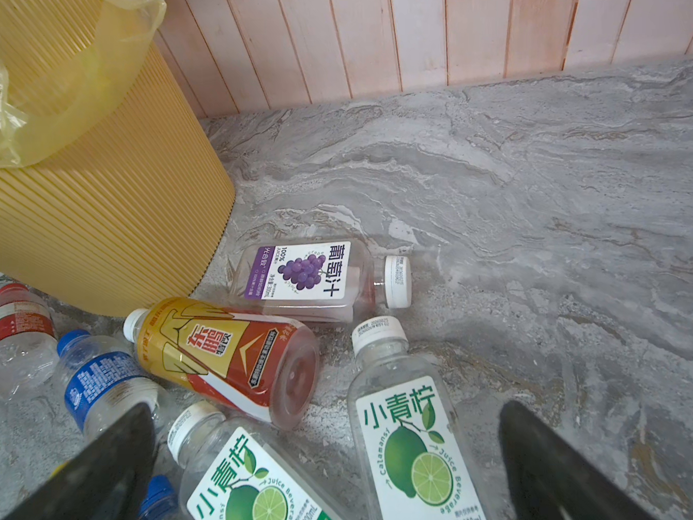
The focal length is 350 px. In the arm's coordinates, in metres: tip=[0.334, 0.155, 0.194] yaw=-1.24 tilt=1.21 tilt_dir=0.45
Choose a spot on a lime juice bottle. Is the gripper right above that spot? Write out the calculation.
Lime juice bottle: pixel (419, 465)
Going straight down, the gripper lands at: (399, 485)
Error right in the image ~ 0.013 m
Error up in the image ~ 0.008 m
Image right, in the arm's axes = (cos(yaw), sin(yaw)) = (cos(-1.24), sin(-1.24)) = (0.325, -0.946)
Image up, in the arm's axes = (-sin(yaw), cos(yaw)) = (0.946, 0.325)
Move = error right * image right + error up * image up = 0.013 * (0.325, -0.946) + 0.008 * (0.946, 0.325) = (0.012, -0.010) m
Goal = tip + move = (0.334, 0.155) + (0.012, -0.010) = (0.346, 0.145) m
Distance to move = sqrt(0.012**2 + (-0.010)**2) = 0.016 m
Lined up (within 0.02 m)? 0.016 < 0.02, so yes
